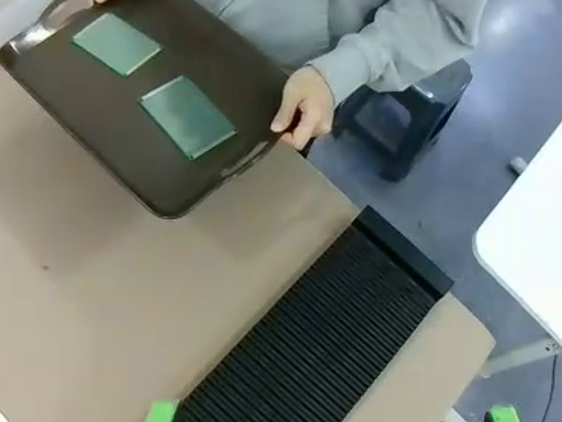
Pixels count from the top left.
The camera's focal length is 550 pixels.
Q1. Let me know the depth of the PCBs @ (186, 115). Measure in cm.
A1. 71.3 centimetres from the camera.

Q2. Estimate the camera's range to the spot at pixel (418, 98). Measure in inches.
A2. The depth is 64.8 inches.

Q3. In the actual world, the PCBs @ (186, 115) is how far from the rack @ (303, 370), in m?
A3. 0.381 metres

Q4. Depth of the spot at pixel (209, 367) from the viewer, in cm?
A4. It's about 71.9 centimetres away.

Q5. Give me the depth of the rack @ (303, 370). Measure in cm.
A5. Maybe 72.3 centimetres.

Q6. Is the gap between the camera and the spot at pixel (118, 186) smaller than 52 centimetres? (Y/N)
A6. N

